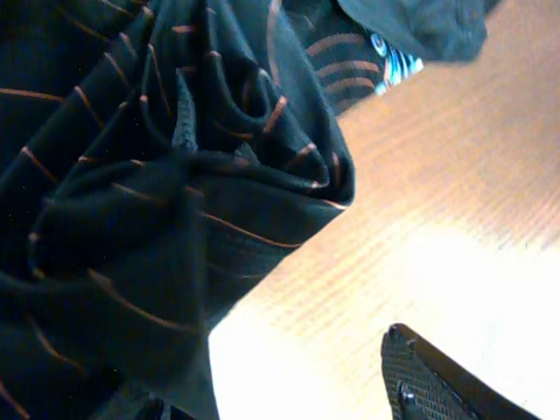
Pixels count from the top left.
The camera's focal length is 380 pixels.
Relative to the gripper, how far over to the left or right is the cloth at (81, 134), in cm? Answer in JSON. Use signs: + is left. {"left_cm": 5}
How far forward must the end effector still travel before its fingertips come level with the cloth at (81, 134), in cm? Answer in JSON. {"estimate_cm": 3}
